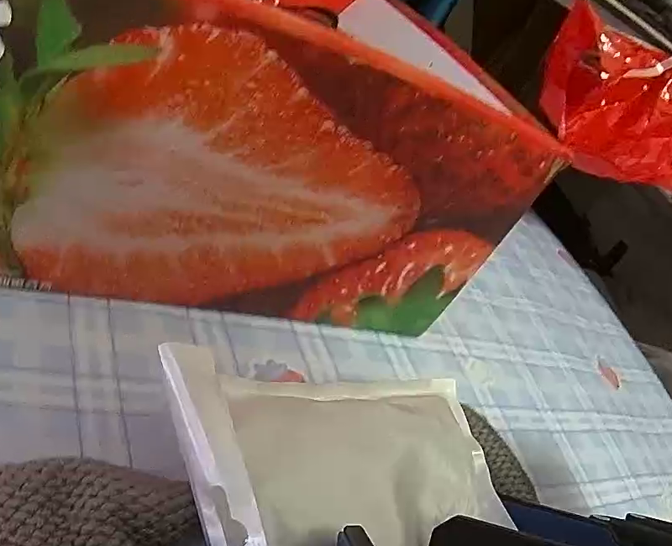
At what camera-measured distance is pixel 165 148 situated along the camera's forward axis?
0.644 ft

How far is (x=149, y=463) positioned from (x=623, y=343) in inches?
17.19

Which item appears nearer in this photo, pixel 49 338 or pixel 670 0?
pixel 49 338

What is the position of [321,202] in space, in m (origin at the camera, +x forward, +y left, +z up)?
(0.236, 0.005, 0.027)

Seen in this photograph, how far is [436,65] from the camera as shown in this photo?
32.5cm

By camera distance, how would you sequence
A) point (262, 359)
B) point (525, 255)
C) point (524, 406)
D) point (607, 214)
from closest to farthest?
point (262, 359) < point (524, 406) < point (525, 255) < point (607, 214)

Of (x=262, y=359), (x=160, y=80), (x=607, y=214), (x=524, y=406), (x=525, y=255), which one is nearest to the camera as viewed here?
(x=160, y=80)

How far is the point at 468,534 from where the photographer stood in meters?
0.16

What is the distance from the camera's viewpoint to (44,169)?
0.18 meters

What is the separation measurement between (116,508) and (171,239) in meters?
0.10

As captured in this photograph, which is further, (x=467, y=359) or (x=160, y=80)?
(x=467, y=359)

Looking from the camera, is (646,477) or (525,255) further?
(525,255)

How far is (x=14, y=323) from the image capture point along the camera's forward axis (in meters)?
0.20

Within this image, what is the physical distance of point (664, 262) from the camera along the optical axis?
0.77 metres

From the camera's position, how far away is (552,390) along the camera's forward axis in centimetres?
36.0

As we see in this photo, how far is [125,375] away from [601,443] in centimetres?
28.4

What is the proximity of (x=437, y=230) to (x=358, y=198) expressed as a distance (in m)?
0.04

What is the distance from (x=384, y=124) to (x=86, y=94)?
10.2 cm

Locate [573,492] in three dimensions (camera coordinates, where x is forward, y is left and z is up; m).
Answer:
(0.296, -0.127, -0.109)

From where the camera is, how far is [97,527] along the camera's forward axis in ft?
0.50

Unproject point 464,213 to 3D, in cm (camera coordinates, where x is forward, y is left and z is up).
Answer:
(26.5, -5.5, 2.7)

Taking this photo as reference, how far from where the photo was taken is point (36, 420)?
17.6 centimetres
